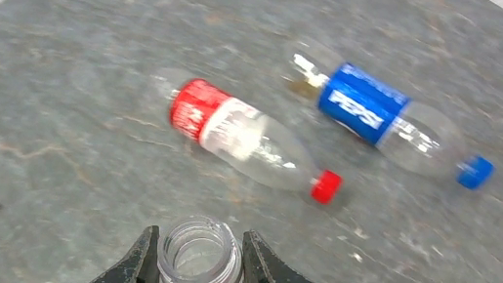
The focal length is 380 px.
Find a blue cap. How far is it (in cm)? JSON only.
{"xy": [478, 171], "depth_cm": 34.9}
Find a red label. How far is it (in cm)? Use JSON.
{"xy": [200, 99], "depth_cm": 39.0}
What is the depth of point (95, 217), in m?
0.426
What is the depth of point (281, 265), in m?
0.106
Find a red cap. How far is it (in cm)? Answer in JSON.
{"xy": [328, 183], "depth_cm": 35.9}
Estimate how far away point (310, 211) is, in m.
0.398
